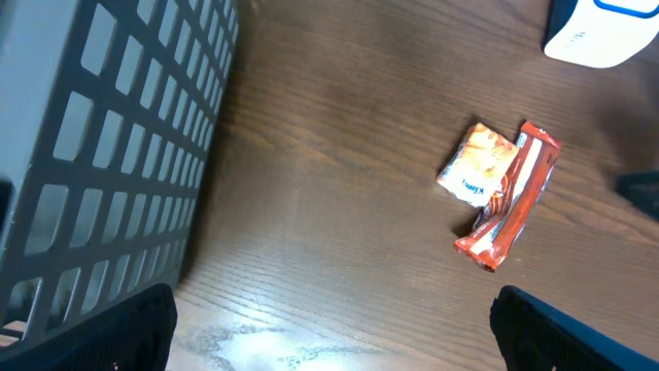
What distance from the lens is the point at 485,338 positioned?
1.187 feet

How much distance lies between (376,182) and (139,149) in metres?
0.24

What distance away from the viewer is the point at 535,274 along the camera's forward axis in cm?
36.9

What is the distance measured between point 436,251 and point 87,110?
0.33 m

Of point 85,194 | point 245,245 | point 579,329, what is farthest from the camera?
point 245,245

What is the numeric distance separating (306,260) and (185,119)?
190 mm

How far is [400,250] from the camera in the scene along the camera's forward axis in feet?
1.20

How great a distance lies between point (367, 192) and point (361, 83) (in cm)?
12.3

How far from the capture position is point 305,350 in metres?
0.35

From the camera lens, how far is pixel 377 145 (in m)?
0.38

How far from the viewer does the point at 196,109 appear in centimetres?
27.0

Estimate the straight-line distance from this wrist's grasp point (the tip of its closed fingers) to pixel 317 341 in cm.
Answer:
29.2

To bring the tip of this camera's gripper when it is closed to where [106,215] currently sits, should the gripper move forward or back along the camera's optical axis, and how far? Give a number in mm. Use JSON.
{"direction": "forward", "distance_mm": 70}

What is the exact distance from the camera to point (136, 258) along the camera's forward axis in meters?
0.22

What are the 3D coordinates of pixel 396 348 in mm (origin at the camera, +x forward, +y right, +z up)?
(358, 70, -175)

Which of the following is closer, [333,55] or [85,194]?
[85,194]

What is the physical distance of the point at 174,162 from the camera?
9.81 inches

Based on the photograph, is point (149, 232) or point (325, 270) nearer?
point (149, 232)

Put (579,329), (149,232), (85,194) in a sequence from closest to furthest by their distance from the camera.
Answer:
(579,329)
(85,194)
(149,232)

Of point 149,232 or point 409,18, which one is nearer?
point 149,232

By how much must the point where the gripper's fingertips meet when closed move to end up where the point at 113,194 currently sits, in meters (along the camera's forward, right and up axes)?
(0.073, -0.109, 0.030)

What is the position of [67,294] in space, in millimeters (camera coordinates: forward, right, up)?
(148, -118, -48)

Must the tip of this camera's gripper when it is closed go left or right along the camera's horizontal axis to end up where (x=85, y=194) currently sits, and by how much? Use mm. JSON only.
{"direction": "left", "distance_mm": 107}

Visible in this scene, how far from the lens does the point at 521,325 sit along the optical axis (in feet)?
0.27

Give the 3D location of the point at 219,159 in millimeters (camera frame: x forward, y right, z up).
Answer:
(368, -123, 30)

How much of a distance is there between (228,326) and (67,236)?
251 mm

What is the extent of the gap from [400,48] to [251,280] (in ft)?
1.01
